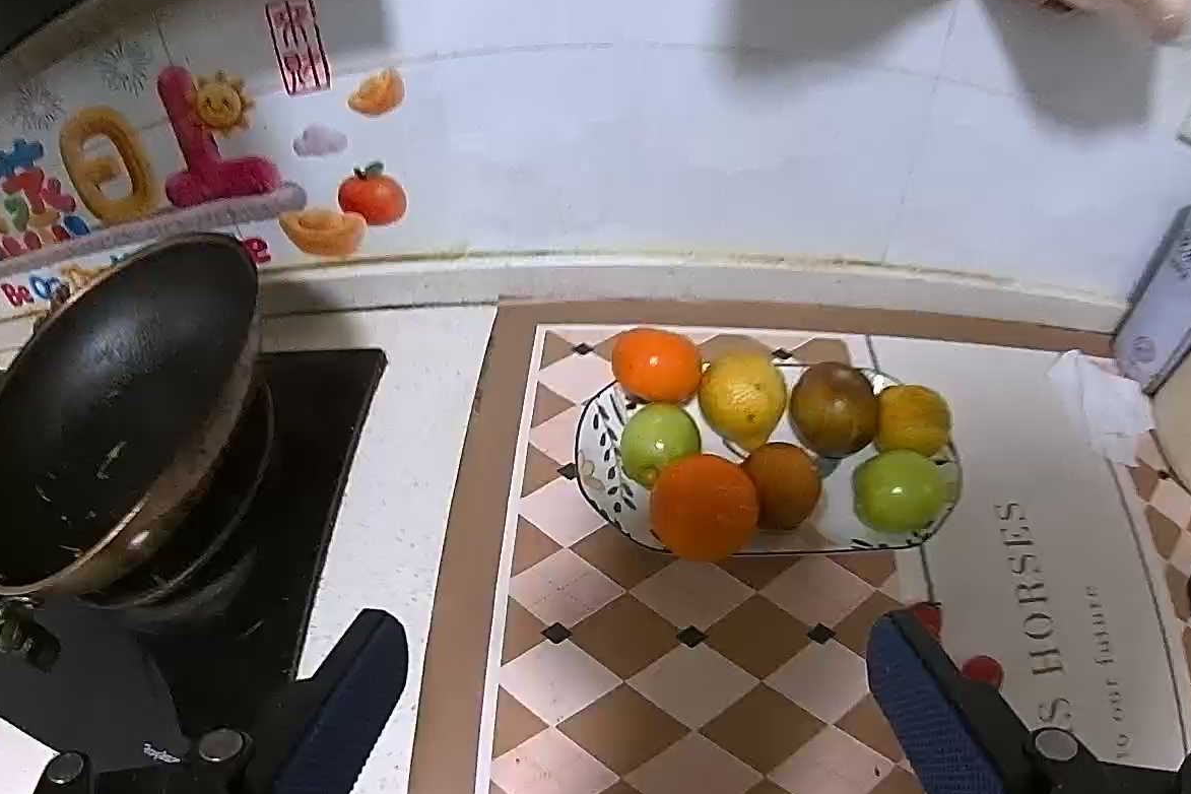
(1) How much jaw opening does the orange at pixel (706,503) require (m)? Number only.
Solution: 0.062
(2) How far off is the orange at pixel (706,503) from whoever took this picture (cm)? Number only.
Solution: 34.0
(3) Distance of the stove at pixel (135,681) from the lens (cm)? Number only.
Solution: 31.8
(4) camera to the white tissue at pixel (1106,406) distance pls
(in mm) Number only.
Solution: 460
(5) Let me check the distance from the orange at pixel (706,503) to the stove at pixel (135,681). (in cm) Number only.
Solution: 42.5
